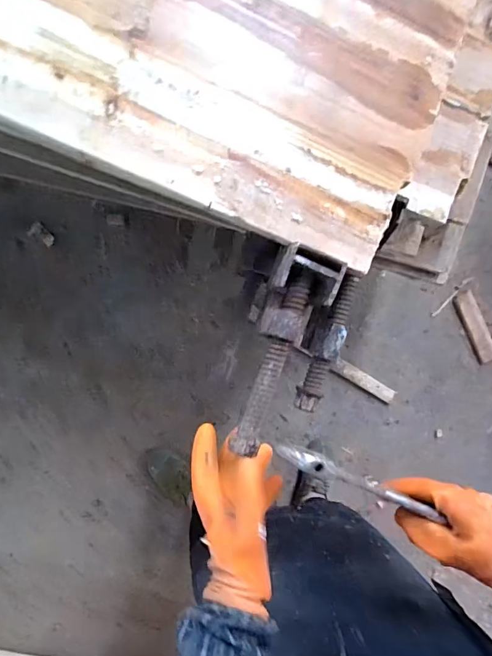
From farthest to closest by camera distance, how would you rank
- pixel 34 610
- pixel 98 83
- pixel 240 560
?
pixel 34 610 → pixel 98 83 → pixel 240 560

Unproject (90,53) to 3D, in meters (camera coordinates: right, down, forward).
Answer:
(-0.124, -0.202, 0.385)

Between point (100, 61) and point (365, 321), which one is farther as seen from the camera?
point (365, 321)

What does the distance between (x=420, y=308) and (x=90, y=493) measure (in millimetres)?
962

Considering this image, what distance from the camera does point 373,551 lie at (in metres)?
0.621

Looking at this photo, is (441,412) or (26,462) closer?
(26,462)

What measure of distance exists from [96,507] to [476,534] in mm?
926

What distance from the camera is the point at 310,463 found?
0.370 meters

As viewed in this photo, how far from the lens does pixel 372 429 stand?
1168mm

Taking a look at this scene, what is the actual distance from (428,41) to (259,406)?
1.117 ft

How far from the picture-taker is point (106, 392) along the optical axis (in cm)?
105.4

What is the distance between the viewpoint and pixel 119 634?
983 millimetres

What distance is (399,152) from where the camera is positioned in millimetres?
431

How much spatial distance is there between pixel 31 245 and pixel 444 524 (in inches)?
39.23

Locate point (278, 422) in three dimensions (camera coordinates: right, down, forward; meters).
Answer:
(0.079, 0.260, 1.114)

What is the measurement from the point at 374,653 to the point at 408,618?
6.9 centimetres

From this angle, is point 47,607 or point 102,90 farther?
point 47,607

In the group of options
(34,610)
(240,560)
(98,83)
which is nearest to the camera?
(240,560)

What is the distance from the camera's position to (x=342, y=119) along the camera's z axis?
42.3cm

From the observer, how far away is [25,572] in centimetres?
99.4

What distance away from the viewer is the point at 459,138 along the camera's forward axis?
0.504 metres

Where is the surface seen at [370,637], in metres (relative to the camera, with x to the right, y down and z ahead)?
(0.146, 0.370, 0.469)

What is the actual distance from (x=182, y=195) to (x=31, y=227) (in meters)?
0.770
